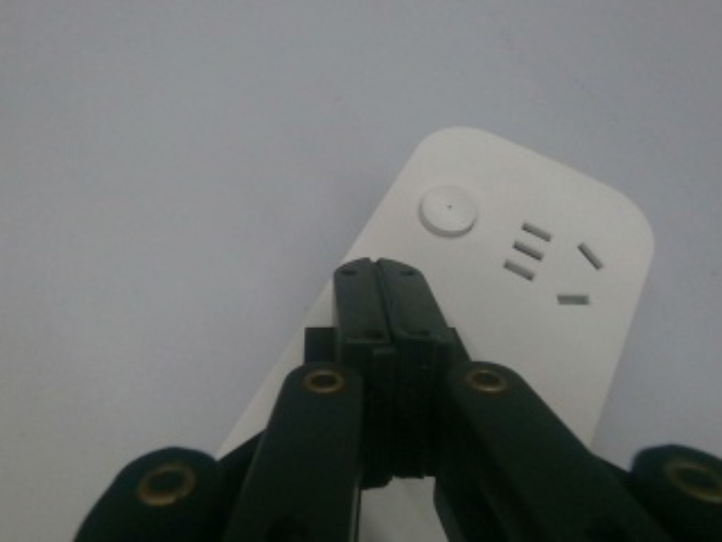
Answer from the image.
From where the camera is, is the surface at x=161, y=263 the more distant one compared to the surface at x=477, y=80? no
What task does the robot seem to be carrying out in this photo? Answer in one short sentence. It seems to be moving its closed gripper in to press something on the panel.
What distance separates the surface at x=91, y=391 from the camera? Its depth is about 132 mm.
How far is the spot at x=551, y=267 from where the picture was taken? 127 mm or so.
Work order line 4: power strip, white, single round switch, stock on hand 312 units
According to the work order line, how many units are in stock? 312 units
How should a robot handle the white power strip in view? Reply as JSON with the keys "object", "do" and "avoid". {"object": "white power strip", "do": "press the round button gently with closed fingertips", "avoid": "poking anything into the outlet slots"}
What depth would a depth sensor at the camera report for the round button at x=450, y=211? 130 mm, roughly.
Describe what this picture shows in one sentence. A dark gripper with closed jaws is held over a white, rounded-corner power strip with a round button and several outlet slots, lying on a plain pale surface.
